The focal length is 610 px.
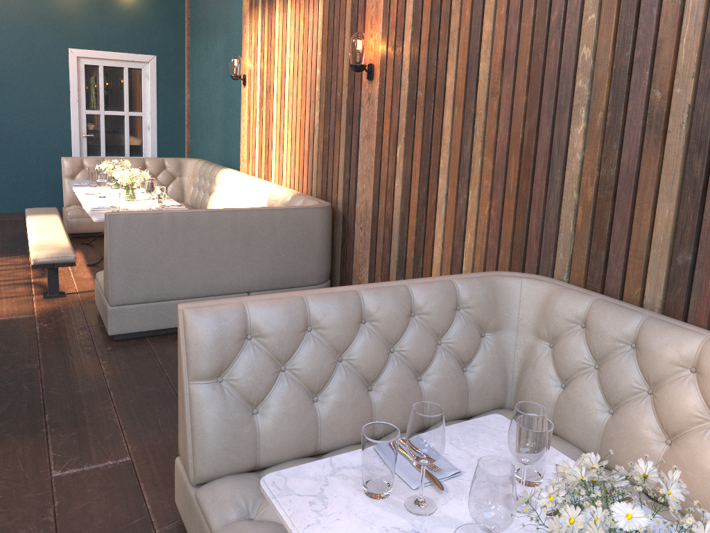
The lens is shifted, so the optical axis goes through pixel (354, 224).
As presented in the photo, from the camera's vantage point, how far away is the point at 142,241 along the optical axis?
3.99 meters

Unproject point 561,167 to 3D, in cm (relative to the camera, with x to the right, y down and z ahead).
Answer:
(96, -27, 285)

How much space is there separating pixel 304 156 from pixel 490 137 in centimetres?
245

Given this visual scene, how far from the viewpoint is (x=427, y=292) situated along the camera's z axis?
2.61 meters

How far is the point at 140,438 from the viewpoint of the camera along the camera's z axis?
289 centimetres

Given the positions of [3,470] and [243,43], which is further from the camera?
[243,43]

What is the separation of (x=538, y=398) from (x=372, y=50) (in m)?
2.69

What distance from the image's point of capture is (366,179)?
14.7 feet

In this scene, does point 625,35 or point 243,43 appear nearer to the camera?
point 625,35

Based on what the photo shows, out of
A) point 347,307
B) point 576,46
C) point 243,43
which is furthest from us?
point 243,43

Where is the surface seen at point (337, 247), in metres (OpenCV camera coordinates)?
(-0.14, 0.18, 4.91)

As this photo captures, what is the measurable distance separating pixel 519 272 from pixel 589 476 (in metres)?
2.05

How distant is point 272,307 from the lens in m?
2.27

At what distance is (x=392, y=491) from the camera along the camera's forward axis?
148 centimetres

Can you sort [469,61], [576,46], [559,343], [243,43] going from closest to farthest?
[559,343], [576,46], [469,61], [243,43]

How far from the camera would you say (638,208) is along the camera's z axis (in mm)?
2509

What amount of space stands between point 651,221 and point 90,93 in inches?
313

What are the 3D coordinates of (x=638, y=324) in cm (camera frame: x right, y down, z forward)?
(108, 38, 234)

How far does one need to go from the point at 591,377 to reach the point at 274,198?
357 centimetres

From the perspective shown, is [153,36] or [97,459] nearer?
[97,459]

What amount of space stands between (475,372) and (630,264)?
793mm

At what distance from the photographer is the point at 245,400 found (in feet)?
7.18

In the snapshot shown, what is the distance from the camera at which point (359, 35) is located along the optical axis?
4206 mm
